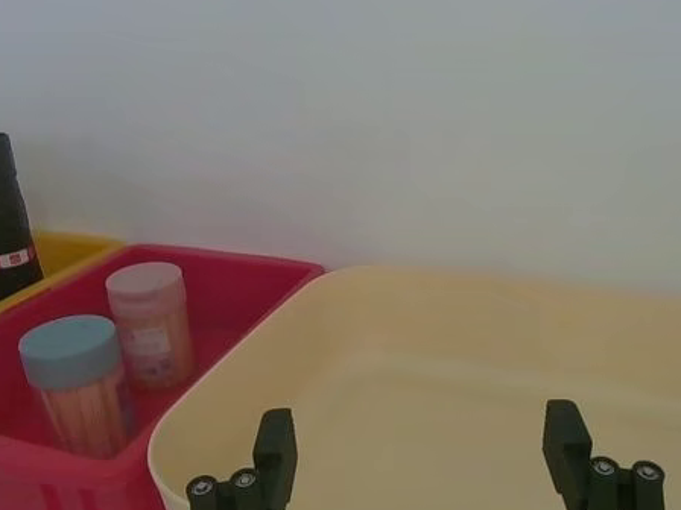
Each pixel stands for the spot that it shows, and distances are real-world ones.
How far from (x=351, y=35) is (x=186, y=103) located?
0.142 m

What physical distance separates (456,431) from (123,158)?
340mm

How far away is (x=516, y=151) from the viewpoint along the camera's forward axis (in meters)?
0.388

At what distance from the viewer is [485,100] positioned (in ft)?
1.265

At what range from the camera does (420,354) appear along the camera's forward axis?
437 mm

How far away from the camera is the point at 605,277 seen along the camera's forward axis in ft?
1.289

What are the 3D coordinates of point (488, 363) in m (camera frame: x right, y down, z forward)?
(0.107, 0.078, 0.420)

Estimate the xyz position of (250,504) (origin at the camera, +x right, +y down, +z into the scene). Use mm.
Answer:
(-21, 59, 140)

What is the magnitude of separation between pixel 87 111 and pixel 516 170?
34.1 cm

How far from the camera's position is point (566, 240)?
395mm

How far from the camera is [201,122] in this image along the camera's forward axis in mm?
468

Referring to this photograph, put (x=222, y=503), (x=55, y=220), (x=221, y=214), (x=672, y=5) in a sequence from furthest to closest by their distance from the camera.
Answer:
(x=55, y=220)
(x=221, y=214)
(x=672, y=5)
(x=222, y=503)

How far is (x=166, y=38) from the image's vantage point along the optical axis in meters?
0.454

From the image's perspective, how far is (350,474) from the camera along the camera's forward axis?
0.343 m

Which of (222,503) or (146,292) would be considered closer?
(222,503)

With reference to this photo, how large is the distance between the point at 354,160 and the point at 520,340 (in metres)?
0.174

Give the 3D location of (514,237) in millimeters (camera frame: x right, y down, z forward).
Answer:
(121, -12, 408)

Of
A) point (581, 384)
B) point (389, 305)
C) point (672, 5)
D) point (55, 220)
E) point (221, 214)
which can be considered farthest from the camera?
point (55, 220)

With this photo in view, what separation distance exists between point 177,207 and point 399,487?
29.3cm

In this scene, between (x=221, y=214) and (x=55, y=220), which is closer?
(x=221, y=214)

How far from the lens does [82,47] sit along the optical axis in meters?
0.483

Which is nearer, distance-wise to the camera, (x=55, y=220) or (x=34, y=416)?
(x=34, y=416)

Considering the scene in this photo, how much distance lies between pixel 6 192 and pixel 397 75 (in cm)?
30.2
